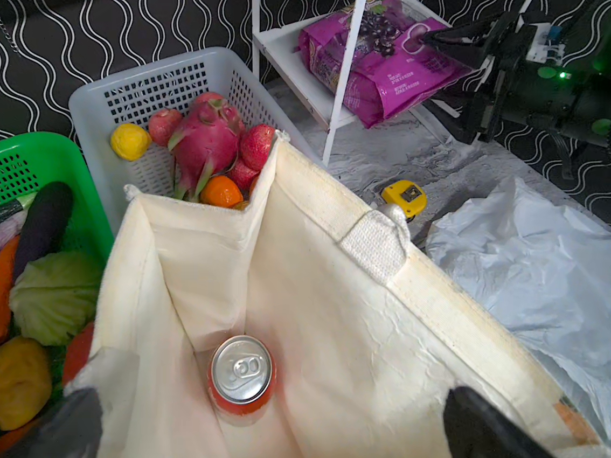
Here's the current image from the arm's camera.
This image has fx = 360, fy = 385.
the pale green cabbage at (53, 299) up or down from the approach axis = down
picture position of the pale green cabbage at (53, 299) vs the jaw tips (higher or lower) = higher
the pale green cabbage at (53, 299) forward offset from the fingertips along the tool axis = 9 inches
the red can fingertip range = 9 inches
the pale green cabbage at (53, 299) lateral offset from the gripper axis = left 9 inches
